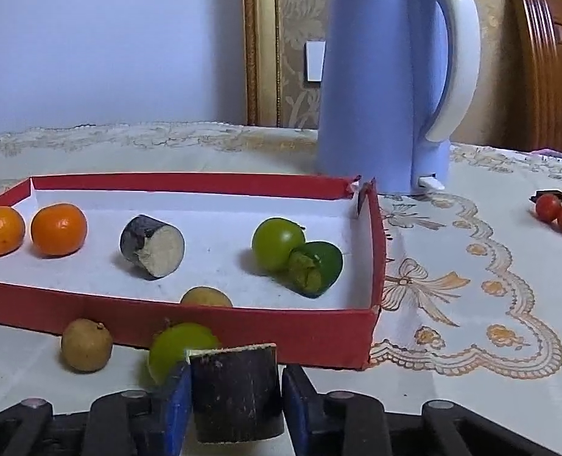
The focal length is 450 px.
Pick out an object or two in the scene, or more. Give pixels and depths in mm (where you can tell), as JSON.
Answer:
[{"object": "small brown fruit", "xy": [86, 343], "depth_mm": 201}, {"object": "green fruit", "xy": [175, 348]}, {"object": "dark cut chunk", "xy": [235, 394], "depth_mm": 120}]

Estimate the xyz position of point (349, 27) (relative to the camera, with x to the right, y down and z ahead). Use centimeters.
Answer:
(7.1, -19.9, 41.9)

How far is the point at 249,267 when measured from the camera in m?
0.308

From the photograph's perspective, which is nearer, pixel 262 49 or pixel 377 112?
pixel 377 112

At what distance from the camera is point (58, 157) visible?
0.589 metres

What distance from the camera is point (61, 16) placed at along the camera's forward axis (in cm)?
95.5

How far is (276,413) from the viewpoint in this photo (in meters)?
0.123

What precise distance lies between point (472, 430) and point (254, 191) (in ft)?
1.047

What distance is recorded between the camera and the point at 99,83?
40.47 inches

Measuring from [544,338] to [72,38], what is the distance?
113.7cm

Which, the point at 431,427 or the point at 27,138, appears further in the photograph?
the point at 27,138

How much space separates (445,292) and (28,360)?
0.841ft

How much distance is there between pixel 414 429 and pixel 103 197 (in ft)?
1.228

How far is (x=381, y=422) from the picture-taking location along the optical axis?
0.082 m

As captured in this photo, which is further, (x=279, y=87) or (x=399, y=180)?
(x=279, y=87)

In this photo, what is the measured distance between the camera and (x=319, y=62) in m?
0.951

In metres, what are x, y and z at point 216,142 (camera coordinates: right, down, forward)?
(-0.091, -0.123, 0.639)

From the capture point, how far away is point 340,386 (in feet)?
0.674
